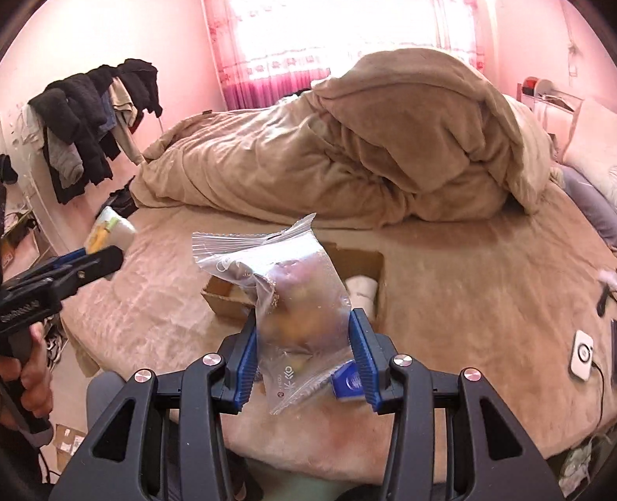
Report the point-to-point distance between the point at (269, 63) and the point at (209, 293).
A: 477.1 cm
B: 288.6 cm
B: 288.6 cm
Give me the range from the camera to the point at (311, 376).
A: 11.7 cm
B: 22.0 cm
A: 11.7 cm
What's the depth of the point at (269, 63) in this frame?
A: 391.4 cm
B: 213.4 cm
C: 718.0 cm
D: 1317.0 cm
B: 213.4 cm
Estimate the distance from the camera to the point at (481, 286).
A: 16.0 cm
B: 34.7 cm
B: 34.7 cm
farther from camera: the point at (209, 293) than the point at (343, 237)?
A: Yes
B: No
B: No
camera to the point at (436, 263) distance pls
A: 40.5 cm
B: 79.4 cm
A: 40.5 cm
